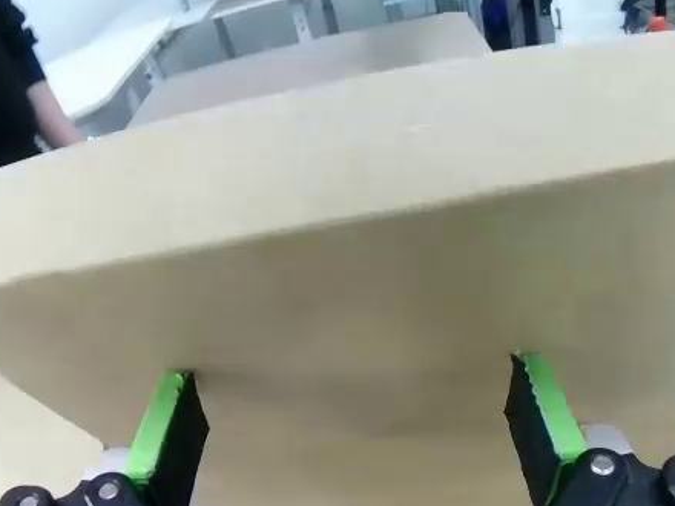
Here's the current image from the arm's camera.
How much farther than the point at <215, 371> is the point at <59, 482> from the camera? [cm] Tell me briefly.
The gap is 14.0 centimeters.
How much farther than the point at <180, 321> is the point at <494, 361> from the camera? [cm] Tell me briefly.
The gap is 2.2 centimeters.
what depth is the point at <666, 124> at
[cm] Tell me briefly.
Around 8.4 centimeters.
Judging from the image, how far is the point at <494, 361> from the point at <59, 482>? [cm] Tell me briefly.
The distance is about 25.8 centimeters.
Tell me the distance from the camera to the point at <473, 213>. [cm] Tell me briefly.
It's about 8.9 centimeters away.
